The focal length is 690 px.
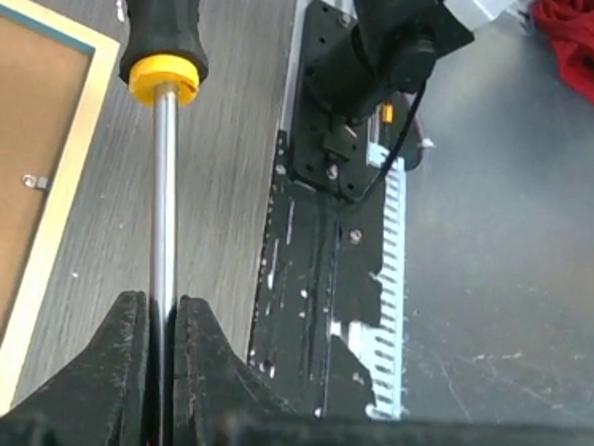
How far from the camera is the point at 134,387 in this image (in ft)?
0.296

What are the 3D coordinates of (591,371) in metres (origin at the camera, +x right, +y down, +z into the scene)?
(0.255, 0.132, 0.663)

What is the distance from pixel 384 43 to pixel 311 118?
96 mm

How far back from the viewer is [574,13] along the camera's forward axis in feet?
2.794

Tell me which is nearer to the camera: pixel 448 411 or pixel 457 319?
pixel 448 411

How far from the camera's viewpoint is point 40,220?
40.5 centimetres

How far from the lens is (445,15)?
0.488 m

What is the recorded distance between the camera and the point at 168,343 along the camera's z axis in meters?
0.116

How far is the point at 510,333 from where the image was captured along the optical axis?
0.623 metres

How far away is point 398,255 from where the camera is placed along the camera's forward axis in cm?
58.6

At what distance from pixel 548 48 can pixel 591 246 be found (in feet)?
0.850

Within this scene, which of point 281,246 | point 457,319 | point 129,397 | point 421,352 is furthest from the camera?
point 457,319

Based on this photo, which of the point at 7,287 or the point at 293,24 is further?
the point at 293,24

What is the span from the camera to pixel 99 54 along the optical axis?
1.558ft

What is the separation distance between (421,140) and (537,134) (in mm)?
182

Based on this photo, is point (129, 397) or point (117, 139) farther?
point (117, 139)

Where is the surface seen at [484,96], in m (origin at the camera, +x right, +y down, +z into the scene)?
(0.188, -0.130, 0.753)

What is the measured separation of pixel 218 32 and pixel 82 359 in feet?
1.675

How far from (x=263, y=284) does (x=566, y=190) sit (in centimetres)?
40.6

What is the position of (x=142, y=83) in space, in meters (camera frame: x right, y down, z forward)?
(-0.036, -0.033, 0.157)

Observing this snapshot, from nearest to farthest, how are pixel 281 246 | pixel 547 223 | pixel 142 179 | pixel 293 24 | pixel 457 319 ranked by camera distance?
pixel 142 179 < pixel 281 246 < pixel 457 319 < pixel 293 24 < pixel 547 223

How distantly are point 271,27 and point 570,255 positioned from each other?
0.364 metres

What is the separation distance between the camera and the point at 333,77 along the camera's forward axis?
1.894ft
